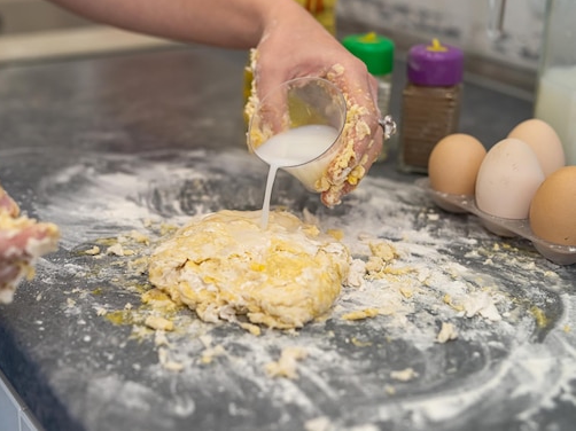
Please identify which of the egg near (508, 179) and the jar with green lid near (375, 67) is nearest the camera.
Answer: the egg
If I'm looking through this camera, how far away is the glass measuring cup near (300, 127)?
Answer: 96.8 cm
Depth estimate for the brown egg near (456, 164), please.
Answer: 97.7 cm
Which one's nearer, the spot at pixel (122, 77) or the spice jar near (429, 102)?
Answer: the spice jar near (429, 102)
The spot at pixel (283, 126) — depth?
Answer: 96.4 cm
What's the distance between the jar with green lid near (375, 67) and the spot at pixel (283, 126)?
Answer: 15.1 cm
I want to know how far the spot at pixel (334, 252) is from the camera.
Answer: 90.0 cm
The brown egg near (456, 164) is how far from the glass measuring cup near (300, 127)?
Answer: 11.7 cm
